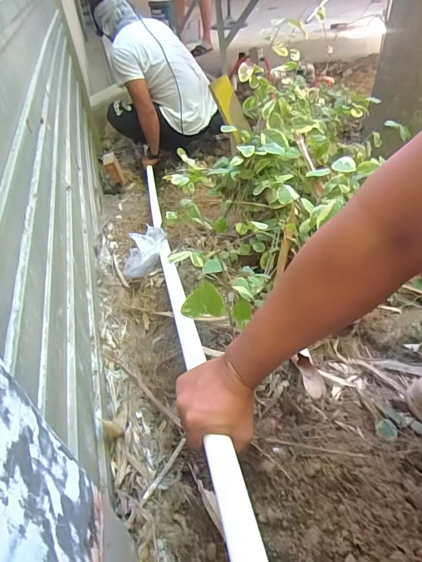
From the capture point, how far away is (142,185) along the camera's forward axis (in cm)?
199.8

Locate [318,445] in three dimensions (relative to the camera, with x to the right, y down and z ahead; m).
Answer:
(0.150, 0.230, 0.508)

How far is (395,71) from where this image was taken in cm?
132.2

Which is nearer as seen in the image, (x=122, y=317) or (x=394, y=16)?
(x=122, y=317)

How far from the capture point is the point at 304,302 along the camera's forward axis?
35.9 cm

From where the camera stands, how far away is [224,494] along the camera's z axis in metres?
0.367

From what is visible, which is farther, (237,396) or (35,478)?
(237,396)

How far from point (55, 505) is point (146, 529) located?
276mm

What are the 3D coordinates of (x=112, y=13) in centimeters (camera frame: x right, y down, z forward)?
(-45.5, -123.6, 167.8)

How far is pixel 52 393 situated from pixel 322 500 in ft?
1.144

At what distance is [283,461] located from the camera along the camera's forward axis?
19.71 inches

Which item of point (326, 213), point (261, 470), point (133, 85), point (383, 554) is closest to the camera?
point (383, 554)

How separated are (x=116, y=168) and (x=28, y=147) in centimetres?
136.3

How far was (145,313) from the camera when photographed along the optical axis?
2.747ft

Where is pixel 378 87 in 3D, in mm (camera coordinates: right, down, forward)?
(618, -715, 1342)

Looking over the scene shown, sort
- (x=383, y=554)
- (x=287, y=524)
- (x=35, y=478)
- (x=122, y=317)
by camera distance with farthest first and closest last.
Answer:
(x=122, y=317)
(x=287, y=524)
(x=383, y=554)
(x=35, y=478)

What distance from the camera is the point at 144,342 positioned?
2.497 feet

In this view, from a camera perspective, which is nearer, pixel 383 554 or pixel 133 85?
pixel 383 554

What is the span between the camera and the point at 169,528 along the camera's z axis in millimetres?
452

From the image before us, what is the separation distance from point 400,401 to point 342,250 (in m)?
0.437

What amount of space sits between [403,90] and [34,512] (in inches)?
62.72

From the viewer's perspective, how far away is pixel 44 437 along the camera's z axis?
234 millimetres

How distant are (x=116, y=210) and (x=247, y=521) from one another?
4.513ft
